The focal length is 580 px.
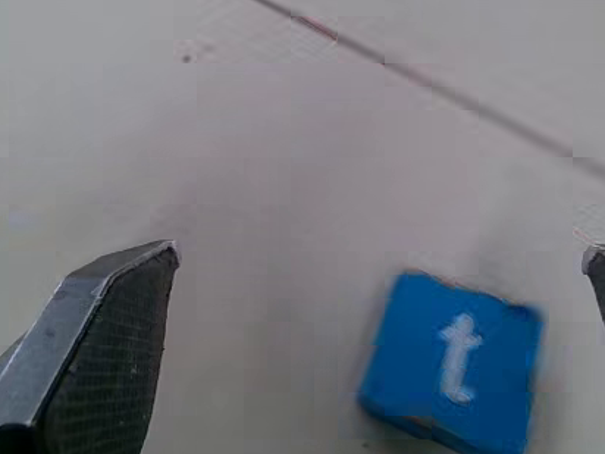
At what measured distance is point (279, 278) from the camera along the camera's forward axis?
0.447ft

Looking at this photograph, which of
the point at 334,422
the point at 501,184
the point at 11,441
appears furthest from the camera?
the point at 501,184

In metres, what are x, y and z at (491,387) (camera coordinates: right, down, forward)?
(0.037, 0.032, 0.116)

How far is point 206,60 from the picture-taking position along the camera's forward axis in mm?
175

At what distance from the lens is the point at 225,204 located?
0.145 metres

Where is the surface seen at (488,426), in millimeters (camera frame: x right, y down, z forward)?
(35, 38, 111)

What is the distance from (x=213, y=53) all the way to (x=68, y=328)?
12.8cm

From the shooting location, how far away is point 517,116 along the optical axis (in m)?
0.181

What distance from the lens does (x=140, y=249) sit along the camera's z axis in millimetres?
96

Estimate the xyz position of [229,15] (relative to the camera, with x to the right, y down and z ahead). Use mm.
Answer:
(-24, -69, 188)

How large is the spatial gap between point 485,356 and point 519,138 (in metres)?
0.082

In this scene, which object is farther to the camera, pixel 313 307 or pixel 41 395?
pixel 313 307

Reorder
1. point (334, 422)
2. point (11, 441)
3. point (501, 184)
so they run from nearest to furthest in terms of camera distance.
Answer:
point (11, 441), point (334, 422), point (501, 184)

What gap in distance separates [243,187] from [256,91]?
0.120 feet

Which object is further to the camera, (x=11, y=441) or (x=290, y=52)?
(x=290, y=52)

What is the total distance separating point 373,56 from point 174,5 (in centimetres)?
6.7

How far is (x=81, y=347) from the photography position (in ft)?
0.214

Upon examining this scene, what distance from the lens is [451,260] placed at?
0.147m

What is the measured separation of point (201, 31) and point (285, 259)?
0.282 ft

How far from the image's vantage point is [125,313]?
78mm

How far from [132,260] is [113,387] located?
0.020 meters

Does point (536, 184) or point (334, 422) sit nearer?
point (334, 422)

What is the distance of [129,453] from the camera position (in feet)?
0.252
